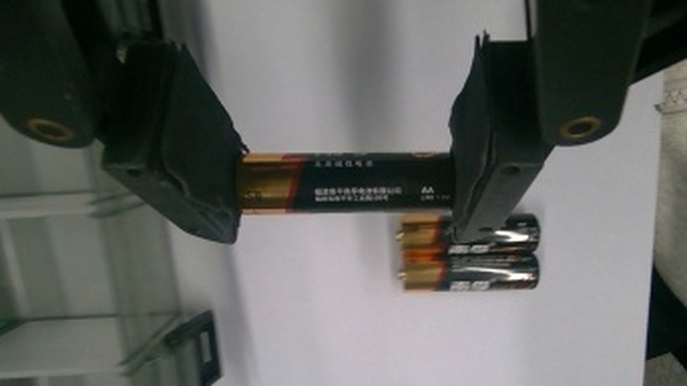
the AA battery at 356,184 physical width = 11 mm
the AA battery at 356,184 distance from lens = 83 mm
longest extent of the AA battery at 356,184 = 42 mm
